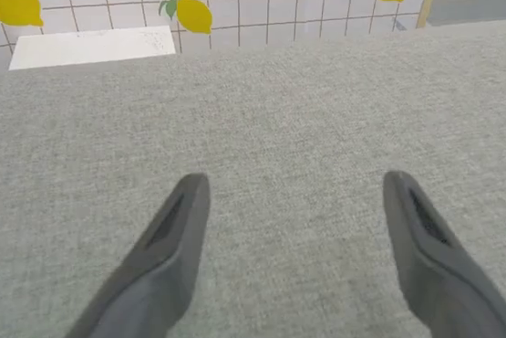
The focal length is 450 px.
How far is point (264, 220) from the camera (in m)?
0.13
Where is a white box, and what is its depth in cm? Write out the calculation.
Location: (94, 48)
Opposite edges: (13, 53), (172, 38)
Size in the image = √((172 − 13)² + (53 − 38)²) = 160 px
Real size ≈ 20.8 cm
Distance from the camera = focal length × real size / size in the image = 450 × 20.8 / 160 = 58.5 cm
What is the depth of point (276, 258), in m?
0.12
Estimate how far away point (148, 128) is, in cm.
16.7
